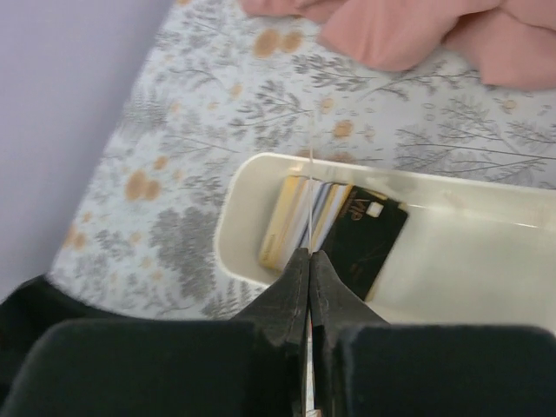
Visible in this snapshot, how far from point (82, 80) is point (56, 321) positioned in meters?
0.429

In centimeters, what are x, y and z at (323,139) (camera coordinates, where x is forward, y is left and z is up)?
(37.3, -4.6, 6.9)

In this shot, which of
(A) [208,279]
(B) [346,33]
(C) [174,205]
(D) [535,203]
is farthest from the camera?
(C) [174,205]

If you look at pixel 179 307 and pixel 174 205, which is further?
pixel 174 205

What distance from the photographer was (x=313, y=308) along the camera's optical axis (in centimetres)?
8.8

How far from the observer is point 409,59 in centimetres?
29.9

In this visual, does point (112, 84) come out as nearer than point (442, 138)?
No

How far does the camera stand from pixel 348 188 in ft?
1.018

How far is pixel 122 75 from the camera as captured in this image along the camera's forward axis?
2.067ft

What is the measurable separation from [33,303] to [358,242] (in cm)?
25.1

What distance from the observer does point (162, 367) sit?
32 millimetres

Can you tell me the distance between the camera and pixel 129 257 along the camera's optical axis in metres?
0.512

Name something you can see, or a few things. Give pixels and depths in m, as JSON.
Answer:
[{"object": "black card", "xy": [367, 238], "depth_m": 0.304}]

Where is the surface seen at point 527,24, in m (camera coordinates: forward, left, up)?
(0.234, -0.165, 0.122)

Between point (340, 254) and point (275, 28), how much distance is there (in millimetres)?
297

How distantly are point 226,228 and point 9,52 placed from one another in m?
0.437

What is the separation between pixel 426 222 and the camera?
0.292 metres

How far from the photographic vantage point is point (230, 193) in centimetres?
31.9
